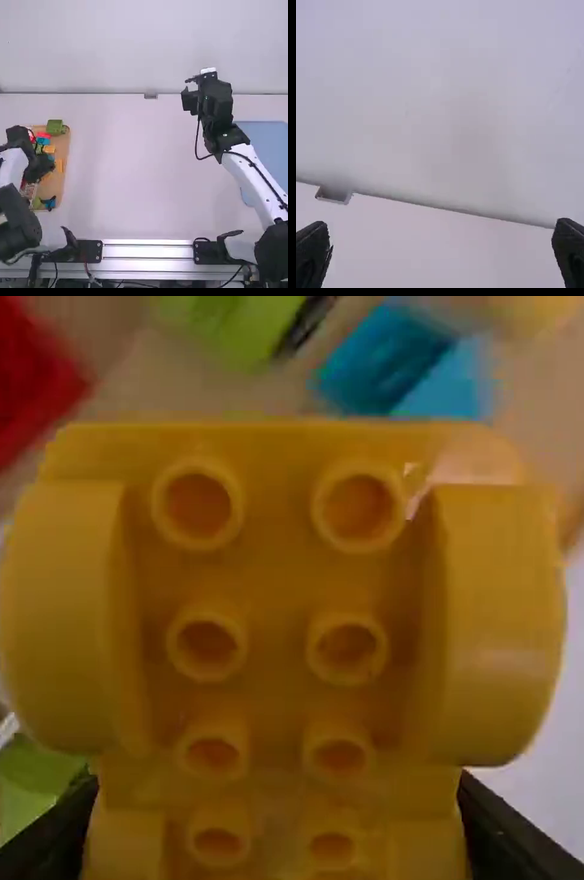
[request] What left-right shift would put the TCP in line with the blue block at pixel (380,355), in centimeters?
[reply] 3 centimetres to the right.
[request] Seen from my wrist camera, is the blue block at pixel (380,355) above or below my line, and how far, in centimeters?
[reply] 8 centimetres up.
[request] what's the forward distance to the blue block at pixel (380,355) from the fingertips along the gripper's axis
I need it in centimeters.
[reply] 8 centimetres.
